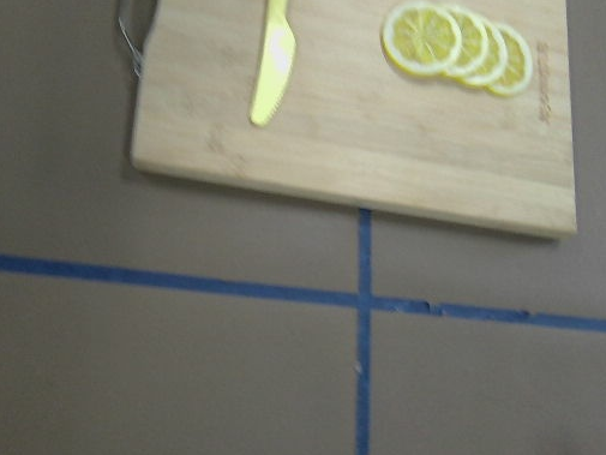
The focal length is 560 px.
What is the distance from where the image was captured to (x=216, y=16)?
0.392 metres

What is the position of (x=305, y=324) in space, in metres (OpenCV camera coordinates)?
(0.002, 0.066, 0.376)

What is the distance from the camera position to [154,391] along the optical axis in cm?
34.0

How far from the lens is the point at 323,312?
381 mm

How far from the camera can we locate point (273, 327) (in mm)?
370

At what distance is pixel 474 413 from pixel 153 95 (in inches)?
12.24

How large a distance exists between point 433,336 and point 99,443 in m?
0.233

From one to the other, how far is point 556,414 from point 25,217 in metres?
0.393

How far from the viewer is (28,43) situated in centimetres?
36.8

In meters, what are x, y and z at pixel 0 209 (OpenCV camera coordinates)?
(-0.187, -0.011, 0.341)

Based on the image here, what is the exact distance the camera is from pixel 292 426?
35.8 cm

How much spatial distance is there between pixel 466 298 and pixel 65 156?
0.971 feet

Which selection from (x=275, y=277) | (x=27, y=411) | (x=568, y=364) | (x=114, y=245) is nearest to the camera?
(x=27, y=411)

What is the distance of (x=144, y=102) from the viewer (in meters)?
0.364

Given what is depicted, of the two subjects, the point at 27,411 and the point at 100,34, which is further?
the point at 100,34

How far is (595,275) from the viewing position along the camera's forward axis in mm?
448

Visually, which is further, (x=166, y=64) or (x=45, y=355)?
(x=166, y=64)

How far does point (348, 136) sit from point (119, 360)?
0.216 metres

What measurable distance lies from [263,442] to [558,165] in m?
0.306

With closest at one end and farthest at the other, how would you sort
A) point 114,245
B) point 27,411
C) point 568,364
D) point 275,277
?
point 27,411 < point 114,245 < point 275,277 < point 568,364

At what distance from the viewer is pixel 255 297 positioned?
0.371 metres

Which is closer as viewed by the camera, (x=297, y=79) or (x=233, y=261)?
(x=233, y=261)

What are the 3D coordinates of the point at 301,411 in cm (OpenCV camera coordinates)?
(-0.1, 12.1, 36.2)
